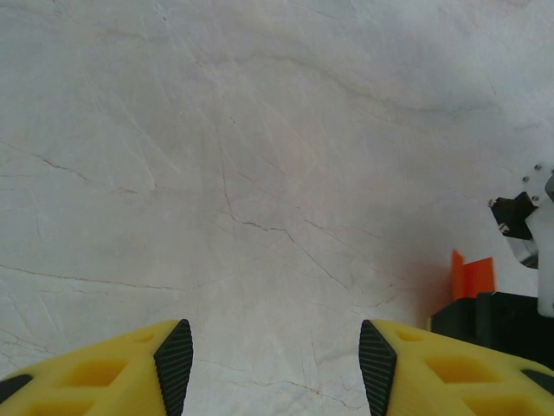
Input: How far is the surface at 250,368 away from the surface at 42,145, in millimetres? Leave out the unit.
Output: 164
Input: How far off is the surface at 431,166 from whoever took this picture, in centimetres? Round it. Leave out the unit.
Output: 27
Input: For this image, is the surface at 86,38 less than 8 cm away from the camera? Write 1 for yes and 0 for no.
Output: 0
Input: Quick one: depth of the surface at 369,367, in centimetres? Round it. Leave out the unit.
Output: 9
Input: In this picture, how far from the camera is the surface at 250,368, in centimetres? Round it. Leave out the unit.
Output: 20
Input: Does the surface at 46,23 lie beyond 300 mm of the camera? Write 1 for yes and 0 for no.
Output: 0
